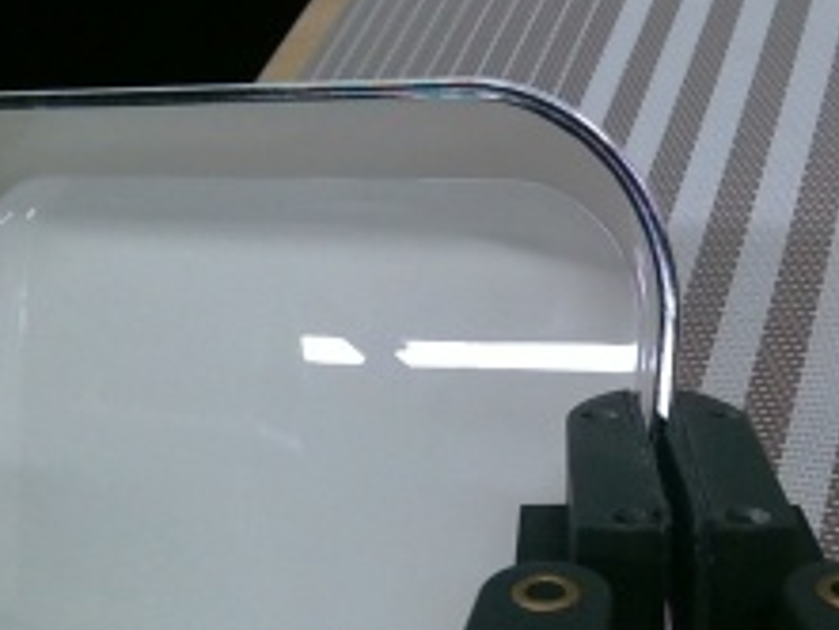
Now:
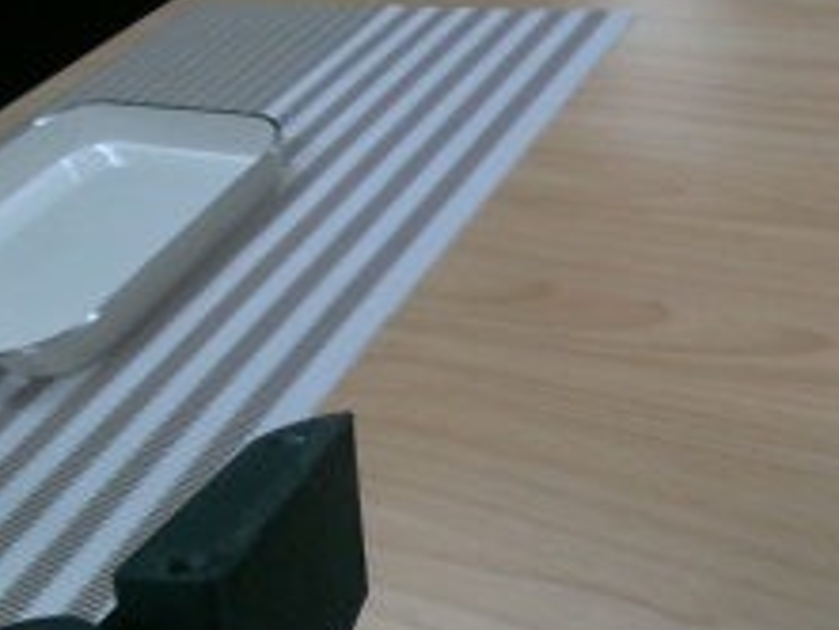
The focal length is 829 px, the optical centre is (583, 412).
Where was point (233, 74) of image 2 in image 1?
[481, 74]
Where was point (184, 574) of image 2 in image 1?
on the gripper
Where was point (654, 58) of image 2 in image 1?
out of view
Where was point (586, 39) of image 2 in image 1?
out of view
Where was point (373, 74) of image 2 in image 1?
[715, 27]
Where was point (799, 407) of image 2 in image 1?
out of view
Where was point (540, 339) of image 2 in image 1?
out of view
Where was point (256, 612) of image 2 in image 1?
on the gripper
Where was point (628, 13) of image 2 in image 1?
out of view
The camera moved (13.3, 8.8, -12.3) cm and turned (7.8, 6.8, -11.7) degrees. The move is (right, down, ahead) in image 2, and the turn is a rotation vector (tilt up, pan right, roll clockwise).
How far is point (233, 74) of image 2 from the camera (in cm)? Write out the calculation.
Match in image 1: (481, 74)
Lens distortion: small
With the camera's turn undone = (481, 74) rotated by (-7.8, -6.8, 11.7) degrees = (445, 172)
Parallax in x = 445 - 233 = 212 px
Pixels from centre = 445 - 583 = -138 px
Depth = (focal length · move right - pixels from centre · move ahead) / parallax = (829 · 13.3 - (-138) · (-12.3)) / 212 = (11025.7 - 1697.4) / 212 = 9328.3 / 212 = 44.0 cm
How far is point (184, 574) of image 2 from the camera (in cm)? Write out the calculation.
Match in image 1: it moves with the camera, so can't triangulate
Depth by eye ≈ 6.4 cm
